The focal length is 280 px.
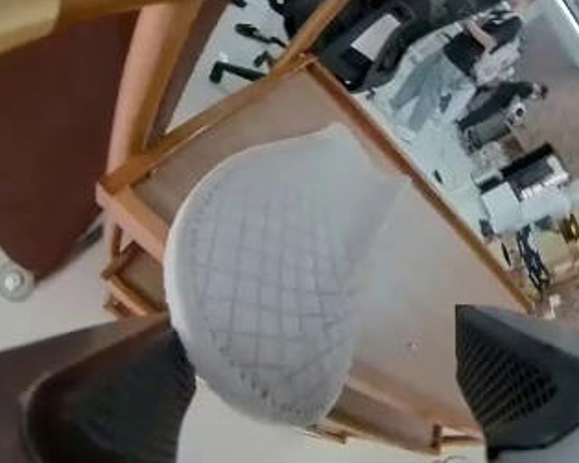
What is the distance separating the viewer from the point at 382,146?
33.8 centimetres

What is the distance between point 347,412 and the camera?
0.404 meters

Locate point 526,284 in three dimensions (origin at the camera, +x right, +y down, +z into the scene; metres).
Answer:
(1.859, 0.512, 1.776)

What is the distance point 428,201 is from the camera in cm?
35.9

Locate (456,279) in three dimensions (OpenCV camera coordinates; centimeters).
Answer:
(21.5, 7.0, 32.9)

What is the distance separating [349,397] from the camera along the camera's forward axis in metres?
0.417

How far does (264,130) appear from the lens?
24.0cm

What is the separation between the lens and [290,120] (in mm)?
263

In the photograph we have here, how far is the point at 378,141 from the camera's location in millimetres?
336

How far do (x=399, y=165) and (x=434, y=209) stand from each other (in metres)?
0.085

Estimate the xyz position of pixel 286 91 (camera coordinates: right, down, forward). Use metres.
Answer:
(-0.006, -0.149, 0.276)

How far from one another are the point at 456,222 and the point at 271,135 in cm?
29.9

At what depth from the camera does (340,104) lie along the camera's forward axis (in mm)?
319

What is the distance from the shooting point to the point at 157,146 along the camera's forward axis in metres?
0.170
